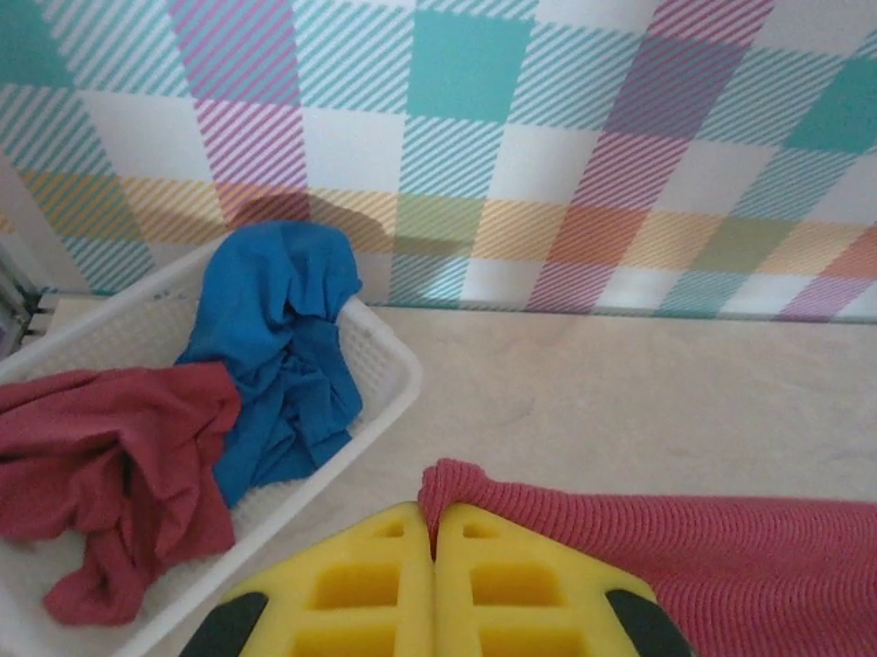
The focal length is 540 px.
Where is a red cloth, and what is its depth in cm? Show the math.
Location: (107, 452)
Edge pixels: (119, 370), (119, 623)
Apparent size = 623 - 370 = 253 px
True size: about 19.7 cm
Depth = focal length * true size / apparent size = 540 * 19.7 / 253 = 42.0 cm
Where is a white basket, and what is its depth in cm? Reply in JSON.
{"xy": [141, 327], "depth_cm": 51.8}
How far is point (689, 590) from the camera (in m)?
0.150
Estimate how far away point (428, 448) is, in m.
0.559
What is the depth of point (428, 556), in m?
0.071
